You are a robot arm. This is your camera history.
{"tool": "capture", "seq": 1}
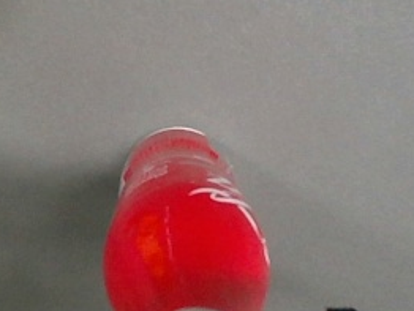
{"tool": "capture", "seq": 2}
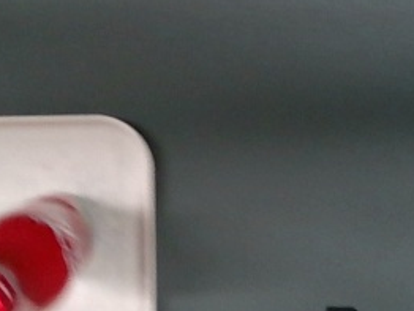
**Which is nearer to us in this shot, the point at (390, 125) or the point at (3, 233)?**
The point at (3, 233)

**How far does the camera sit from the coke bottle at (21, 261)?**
28.8cm

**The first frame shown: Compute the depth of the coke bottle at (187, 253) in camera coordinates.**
15.3cm

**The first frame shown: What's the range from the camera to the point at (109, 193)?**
29.1cm

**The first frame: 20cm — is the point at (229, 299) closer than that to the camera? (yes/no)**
Yes

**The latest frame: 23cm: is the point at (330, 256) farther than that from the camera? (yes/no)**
Yes

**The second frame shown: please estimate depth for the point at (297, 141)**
41.1cm

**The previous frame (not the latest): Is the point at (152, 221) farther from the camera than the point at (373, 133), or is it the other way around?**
The point at (373, 133)

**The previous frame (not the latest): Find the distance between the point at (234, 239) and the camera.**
16.0cm

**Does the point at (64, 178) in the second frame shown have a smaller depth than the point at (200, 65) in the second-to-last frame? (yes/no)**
No

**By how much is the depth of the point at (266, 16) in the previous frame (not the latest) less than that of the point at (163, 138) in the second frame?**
12.0cm

